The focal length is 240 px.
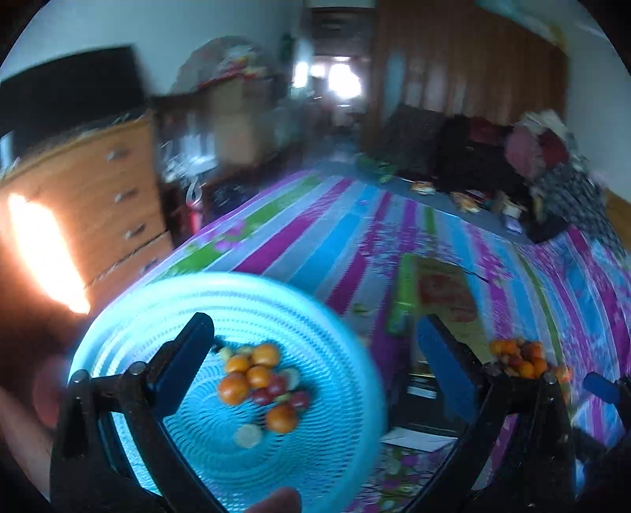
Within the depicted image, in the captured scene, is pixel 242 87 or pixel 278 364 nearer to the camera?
pixel 278 364

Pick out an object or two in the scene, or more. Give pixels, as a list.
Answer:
- blue mesh basket (158, 316)

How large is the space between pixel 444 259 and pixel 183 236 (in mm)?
1369

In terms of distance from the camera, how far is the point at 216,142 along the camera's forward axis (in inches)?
55.33

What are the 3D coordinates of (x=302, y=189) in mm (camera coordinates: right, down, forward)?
(-36, -241, 922)

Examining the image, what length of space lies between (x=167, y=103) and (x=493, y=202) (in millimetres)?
2214

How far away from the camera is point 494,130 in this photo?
1175mm

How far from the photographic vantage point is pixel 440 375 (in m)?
0.083

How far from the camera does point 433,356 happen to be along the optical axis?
9.3cm

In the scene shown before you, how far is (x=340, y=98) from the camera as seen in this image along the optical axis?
201.0 centimetres

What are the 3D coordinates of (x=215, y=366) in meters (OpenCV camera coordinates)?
(-0.147, 0.174, 0.319)

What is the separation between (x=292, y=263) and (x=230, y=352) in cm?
27.2

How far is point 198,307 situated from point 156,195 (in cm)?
88.9

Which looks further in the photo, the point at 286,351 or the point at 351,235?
the point at 351,235

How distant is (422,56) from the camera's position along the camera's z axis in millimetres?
1369

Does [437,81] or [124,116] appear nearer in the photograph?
[124,116]

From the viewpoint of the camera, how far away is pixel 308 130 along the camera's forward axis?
2.296 m

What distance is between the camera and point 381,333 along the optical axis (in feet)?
1.393
